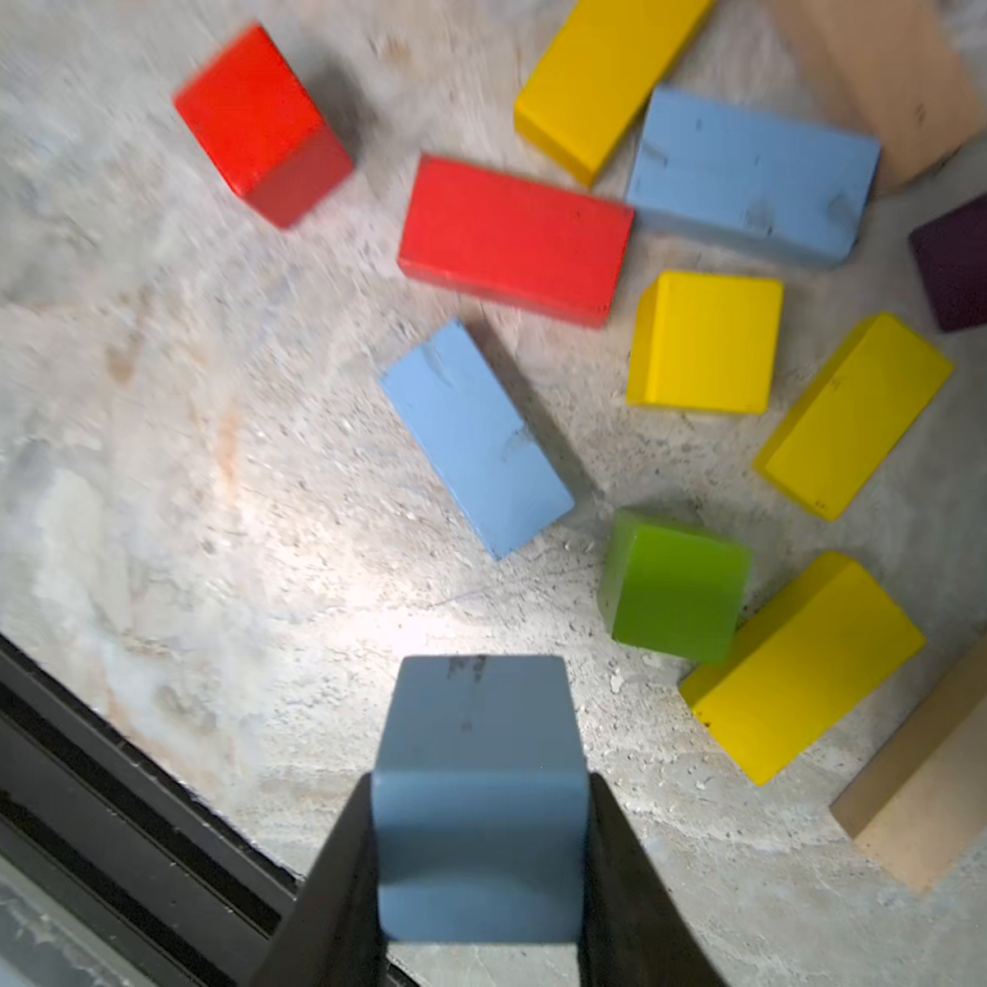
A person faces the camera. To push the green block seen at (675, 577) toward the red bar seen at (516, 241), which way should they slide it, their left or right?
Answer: Right.
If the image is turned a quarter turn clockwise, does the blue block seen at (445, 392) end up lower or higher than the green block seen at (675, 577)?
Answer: Higher.
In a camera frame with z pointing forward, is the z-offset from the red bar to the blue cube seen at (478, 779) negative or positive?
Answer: Negative.
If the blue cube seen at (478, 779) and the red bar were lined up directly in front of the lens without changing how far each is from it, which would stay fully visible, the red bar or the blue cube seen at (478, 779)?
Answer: The blue cube.
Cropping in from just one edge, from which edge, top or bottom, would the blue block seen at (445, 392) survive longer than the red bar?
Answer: Top.
